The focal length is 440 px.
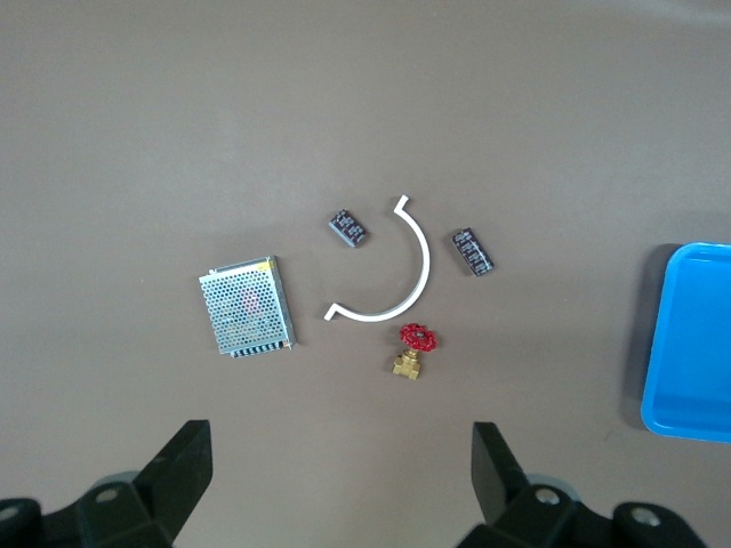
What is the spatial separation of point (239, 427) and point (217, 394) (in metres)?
0.06

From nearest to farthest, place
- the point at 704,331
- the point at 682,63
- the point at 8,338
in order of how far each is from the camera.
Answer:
the point at 682,63 → the point at 704,331 → the point at 8,338

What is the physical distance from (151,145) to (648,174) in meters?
0.68

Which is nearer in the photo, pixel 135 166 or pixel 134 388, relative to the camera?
pixel 135 166

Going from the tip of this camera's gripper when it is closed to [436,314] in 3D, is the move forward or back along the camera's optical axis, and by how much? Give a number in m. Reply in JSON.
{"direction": "forward", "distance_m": 0.458}

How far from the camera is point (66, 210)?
630 millimetres

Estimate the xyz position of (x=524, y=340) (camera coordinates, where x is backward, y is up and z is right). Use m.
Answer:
(-0.620, -0.087, 0.219)

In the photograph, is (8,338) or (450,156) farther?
(8,338)

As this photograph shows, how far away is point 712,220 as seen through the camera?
587 millimetres

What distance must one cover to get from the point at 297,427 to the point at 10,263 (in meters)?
0.49

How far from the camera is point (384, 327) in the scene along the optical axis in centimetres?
62.8

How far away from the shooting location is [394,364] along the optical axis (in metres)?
0.62

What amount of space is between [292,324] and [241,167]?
231mm

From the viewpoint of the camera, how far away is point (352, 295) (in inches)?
24.61

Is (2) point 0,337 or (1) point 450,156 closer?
(1) point 450,156

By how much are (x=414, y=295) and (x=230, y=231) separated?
0.27 metres

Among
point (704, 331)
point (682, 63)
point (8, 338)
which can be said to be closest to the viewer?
point (682, 63)

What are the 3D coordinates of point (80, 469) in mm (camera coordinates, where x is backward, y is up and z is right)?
(-681, -296, -448)

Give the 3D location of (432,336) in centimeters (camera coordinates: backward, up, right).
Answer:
(-60.4, -7.8, 8.6)

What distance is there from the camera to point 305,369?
64.2 centimetres

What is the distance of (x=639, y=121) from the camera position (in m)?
0.58

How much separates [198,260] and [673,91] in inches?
26.68

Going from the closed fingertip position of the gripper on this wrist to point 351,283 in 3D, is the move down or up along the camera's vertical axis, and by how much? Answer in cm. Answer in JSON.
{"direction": "up", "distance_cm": 5.5}

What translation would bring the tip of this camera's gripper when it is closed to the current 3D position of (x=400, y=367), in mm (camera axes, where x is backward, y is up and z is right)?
(-450, -60, 54)

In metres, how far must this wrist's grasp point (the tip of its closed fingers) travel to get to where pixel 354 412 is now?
0.50

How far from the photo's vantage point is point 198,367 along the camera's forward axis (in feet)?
2.13

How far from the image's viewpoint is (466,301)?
0.62 m
